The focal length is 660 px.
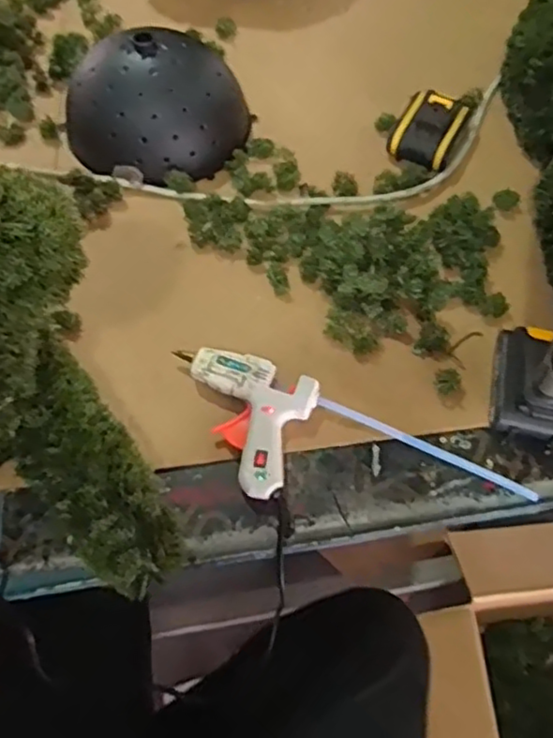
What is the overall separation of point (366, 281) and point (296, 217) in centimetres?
11.7

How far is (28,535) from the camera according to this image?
0.558 meters

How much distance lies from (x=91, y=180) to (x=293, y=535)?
1.445 feet

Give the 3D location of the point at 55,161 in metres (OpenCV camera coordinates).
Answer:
(-0.251, -0.239, 0.765)

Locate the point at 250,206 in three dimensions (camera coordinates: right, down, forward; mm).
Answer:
(-27, -177, 707)

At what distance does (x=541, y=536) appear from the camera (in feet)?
3.601

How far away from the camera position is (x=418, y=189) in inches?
28.85

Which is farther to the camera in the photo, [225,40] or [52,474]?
[225,40]

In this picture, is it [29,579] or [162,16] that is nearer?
[29,579]

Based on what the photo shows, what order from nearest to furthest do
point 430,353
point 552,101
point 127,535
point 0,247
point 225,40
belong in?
point 0,247
point 127,535
point 430,353
point 552,101
point 225,40

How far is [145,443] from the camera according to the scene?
587 millimetres

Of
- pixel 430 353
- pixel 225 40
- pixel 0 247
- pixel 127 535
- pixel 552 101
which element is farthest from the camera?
pixel 225 40

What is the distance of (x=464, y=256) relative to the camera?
668mm

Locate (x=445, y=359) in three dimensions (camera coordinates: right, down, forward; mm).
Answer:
(167, -10, 631)

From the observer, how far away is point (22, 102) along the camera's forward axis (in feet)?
2.608

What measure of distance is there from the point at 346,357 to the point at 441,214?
0.207m

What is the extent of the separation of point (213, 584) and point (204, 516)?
0.554m

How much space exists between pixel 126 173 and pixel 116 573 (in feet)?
1.416

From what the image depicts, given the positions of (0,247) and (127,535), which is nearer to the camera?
(0,247)

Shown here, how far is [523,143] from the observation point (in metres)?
0.770

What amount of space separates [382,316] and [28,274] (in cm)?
35.2

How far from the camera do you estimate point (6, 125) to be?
2.543 ft

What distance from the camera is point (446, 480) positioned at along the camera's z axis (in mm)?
575
